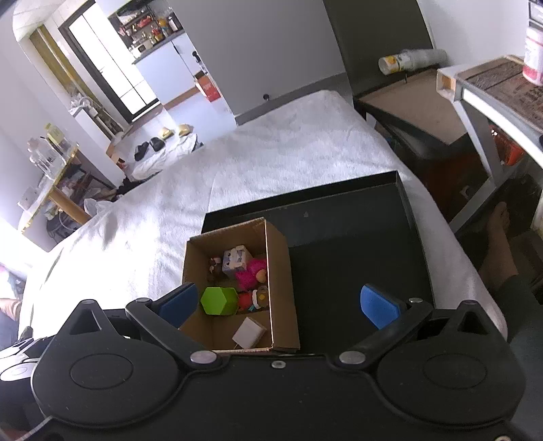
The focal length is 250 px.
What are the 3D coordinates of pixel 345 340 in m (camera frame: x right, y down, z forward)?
(0.094, 0.162, 0.321)

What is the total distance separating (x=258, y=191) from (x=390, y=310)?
0.483m

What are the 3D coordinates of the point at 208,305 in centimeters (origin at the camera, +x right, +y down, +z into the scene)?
(-10.9, 12.5, 37.0)

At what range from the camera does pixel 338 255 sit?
1.306 feet

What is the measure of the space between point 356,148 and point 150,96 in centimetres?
308.0

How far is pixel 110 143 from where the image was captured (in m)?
2.485

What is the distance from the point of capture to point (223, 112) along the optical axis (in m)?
1.840

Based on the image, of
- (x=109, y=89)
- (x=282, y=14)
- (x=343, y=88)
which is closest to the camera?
(x=282, y=14)

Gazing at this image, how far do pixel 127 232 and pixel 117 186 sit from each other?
4.290ft

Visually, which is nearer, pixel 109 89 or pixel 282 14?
pixel 282 14

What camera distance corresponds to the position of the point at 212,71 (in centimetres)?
128.5

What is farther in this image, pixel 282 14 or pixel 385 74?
pixel 282 14

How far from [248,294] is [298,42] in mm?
1506

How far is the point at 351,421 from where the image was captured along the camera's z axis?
36 millimetres

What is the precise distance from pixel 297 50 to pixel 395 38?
0.865m

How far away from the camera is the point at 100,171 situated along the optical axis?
1521mm

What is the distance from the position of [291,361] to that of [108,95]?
138.68 inches

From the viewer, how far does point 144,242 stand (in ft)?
2.006

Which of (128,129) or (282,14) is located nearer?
(282,14)

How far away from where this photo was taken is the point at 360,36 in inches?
23.86

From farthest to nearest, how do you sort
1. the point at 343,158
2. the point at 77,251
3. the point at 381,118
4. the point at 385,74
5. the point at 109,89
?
1. the point at 109,89
2. the point at 77,251
3. the point at 385,74
4. the point at 381,118
5. the point at 343,158

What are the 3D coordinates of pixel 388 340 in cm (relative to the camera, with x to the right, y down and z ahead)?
(3.1, 3.3, 6.2)

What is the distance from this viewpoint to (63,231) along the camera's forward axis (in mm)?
1221
